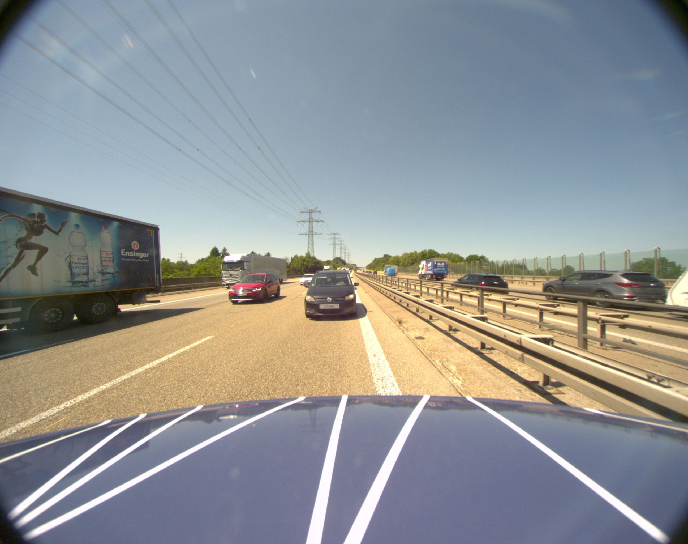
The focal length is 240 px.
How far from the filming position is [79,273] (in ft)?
25.4

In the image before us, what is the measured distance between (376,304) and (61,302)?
37.4ft

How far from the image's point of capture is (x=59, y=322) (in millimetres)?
7223

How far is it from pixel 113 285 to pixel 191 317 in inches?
109

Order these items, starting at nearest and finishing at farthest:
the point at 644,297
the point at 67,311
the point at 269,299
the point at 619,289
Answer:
the point at 67,311 < the point at 644,297 < the point at 619,289 < the point at 269,299

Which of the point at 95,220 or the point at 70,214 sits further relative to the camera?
the point at 95,220

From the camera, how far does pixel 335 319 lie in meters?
8.44

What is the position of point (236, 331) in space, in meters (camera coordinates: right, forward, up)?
(-3.21, 7.15, -1.68)

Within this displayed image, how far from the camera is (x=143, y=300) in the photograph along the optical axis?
10.2 m

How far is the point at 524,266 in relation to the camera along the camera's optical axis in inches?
1293

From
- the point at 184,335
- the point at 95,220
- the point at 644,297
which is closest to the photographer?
the point at 184,335

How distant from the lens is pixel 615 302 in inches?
397

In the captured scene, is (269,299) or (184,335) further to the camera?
(269,299)

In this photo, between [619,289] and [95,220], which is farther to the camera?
[619,289]

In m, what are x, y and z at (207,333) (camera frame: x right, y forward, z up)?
(-4.02, 7.05, -1.71)

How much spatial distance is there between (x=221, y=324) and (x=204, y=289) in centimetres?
2085

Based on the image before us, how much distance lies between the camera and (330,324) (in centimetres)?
777

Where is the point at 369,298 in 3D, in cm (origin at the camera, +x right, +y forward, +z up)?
(151, 1485, -144)

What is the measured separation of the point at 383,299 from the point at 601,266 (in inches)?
944

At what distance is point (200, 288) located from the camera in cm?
2743

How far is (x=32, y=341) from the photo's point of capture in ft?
22.2

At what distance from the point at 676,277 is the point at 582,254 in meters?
20.9

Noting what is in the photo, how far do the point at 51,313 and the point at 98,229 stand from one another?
3016mm
